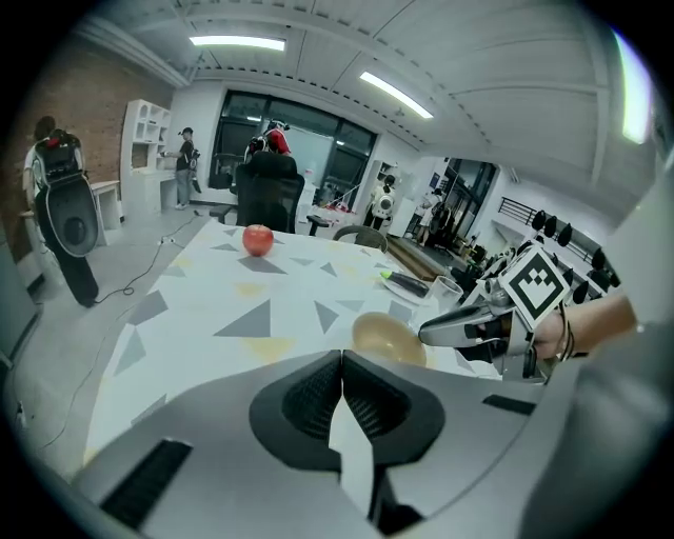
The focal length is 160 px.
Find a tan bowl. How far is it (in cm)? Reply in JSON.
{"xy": [387, 338], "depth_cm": 25.5}
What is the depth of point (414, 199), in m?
3.692
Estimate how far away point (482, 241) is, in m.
4.024
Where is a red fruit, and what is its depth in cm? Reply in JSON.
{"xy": [258, 241], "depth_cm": 35.6}
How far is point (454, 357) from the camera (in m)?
0.275
